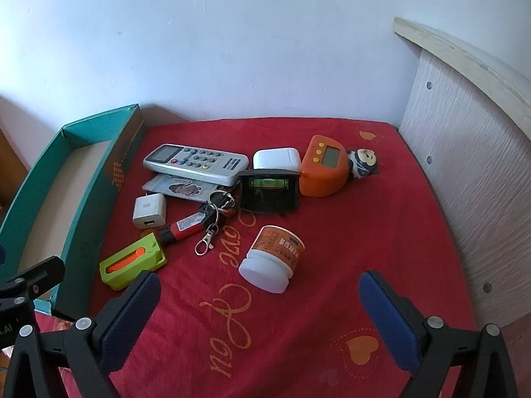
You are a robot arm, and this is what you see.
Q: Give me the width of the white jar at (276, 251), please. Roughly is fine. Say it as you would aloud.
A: Three centimetres
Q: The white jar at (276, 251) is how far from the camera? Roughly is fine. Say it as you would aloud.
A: Seventeen centimetres
